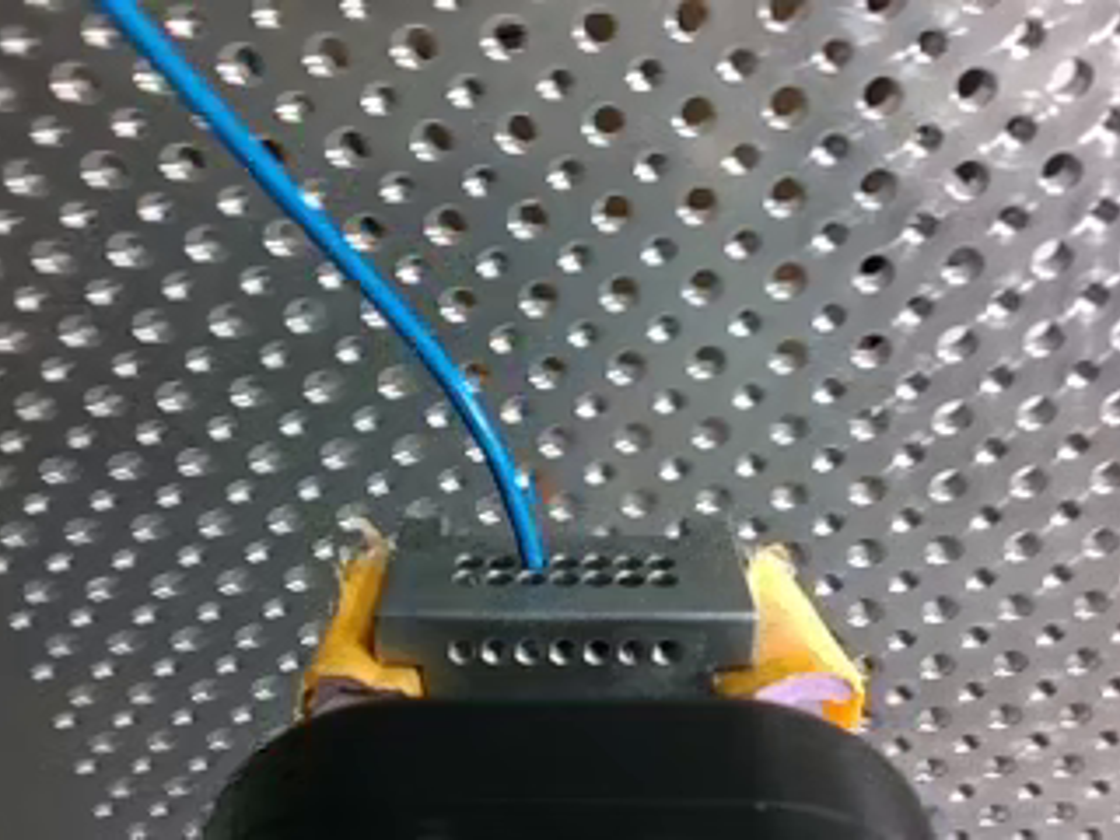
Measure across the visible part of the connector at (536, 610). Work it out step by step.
Real size ~ 4.3 cm
Endpoints: (376, 610), (754, 610)
Size in pixels = 754 - 376 = 378 px
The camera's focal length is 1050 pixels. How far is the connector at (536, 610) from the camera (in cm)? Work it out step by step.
Distance from the camera = focal length * real size / size in pixels = 1050 * 4.3 / 378 = 11.9 cm
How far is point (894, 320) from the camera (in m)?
0.256
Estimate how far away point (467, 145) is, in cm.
24.3
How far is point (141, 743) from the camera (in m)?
0.344
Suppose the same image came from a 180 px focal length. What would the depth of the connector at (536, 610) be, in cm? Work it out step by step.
Distance from the camera = focal length * real size / size in pixels = 180 * 4.3 / 378 = 2.0 cm
